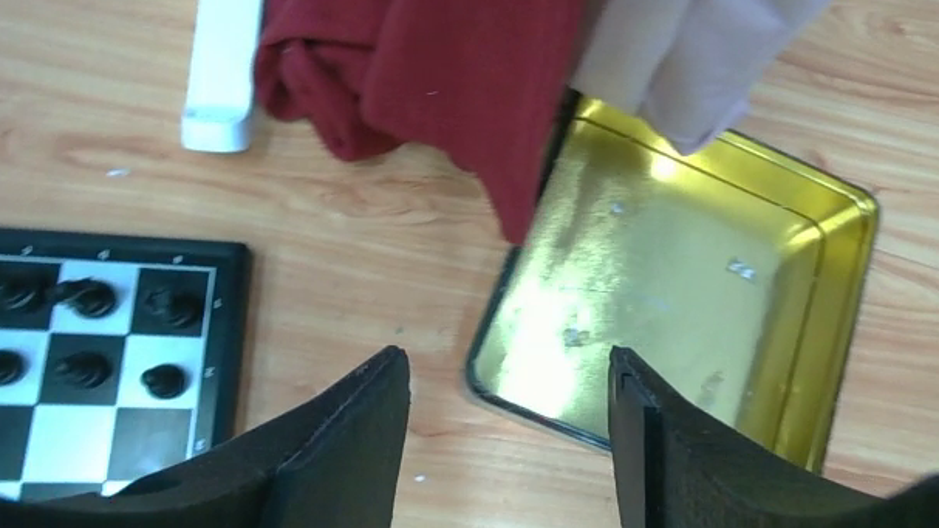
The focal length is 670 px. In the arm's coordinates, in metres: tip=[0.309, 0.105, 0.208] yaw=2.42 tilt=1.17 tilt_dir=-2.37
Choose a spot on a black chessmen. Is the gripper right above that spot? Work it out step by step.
Black chessmen: at (0, 366)
Going straight down, the gripper lands at: (452, 425)
Error right in the image ≈ -0.192 m
Error up in the image ≈ 0.019 m
Image right, in the arm's axes = (cos(yaw), sin(yaw)) = (cos(2.42), sin(2.42)) = (-0.751, 0.661)
Image up, in the arm's axes = (-sin(yaw), cos(yaw)) = (-0.661, -0.751)
Move = error right * image right + error up * image up = -0.192 * (-0.751, 0.661) + 0.019 * (-0.661, -0.751) = (0.132, -0.141) m
Goal = tip + move = (0.309, 0.105) + (0.132, -0.141) = (0.441, -0.036) m
Distance to move = sqrt(0.132^2 + (-0.141)^2) = 0.193 m
Lined up (within 0.02 m)? 0.193 >= 0.02, so no
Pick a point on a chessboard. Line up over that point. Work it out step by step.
Chessboard: at (64, 335)
Going straight down, the gripper lands at: (452, 425)
Error right in the image ≈ -0.172 m
Error up in the image ≈ 0.034 m
Image right, in the arm's axes = (cos(yaw), sin(yaw)) = (cos(2.42), sin(2.42)) = (-0.751, 0.661)
Image up, in the arm's axes = (-sin(yaw), cos(yaw)) = (-0.661, -0.751)
Move = error right * image right + error up * image up = -0.172 * (-0.751, 0.661) + 0.034 * (-0.661, -0.751) = (0.107, -0.139) m
Goal = tip + move = (0.309, 0.105) + (0.107, -0.139) = (0.416, -0.034) m
Distance to move = sqrt(0.107^2 + (-0.139)^2) = 0.175 m
Lined up already (within 0.02 m)? 0.175 >= 0.02, so no
